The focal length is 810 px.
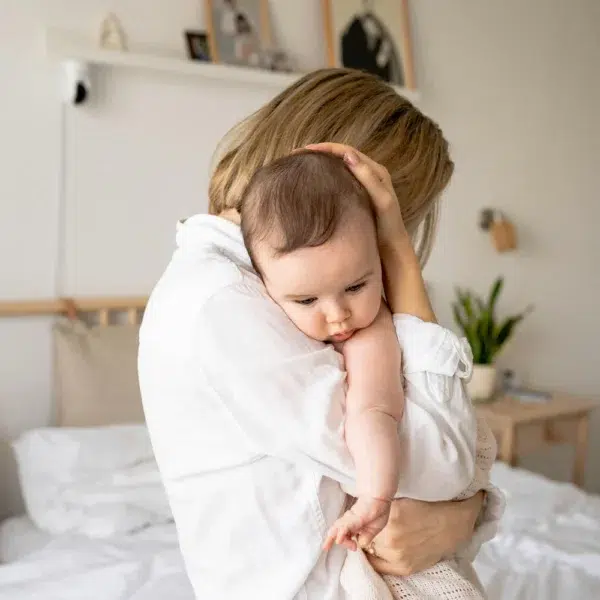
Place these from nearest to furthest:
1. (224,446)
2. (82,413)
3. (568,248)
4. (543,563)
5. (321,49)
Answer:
(224,446) < (543,563) < (82,413) < (321,49) < (568,248)

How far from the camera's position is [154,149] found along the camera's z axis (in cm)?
256

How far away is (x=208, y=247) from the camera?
97 centimetres

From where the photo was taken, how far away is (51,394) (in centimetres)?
243

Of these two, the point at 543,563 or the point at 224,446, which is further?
the point at 543,563

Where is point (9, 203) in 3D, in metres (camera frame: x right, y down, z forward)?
(-0.83, -0.28, 2.34)

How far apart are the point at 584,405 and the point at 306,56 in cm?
166

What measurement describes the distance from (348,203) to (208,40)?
190cm

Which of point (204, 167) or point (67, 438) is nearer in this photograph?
point (67, 438)

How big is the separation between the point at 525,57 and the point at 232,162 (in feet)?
9.08

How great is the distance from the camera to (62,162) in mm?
2406

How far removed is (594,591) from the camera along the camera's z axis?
1.68 metres

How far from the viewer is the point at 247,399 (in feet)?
2.79

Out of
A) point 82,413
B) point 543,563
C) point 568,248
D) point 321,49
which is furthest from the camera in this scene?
point 568,248

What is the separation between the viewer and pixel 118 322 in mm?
2566

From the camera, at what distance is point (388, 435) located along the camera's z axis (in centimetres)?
86

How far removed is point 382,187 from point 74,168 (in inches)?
65.8

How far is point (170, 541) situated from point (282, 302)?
3.91 ft

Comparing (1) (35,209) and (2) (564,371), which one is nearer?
(1) (35,209)

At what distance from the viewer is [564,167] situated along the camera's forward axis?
3.59 meters

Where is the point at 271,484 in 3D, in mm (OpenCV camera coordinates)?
(-31, 201, 883)

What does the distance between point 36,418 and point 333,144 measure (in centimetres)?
175

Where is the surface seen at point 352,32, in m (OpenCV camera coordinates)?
(0.19, -0.97, 2.95)
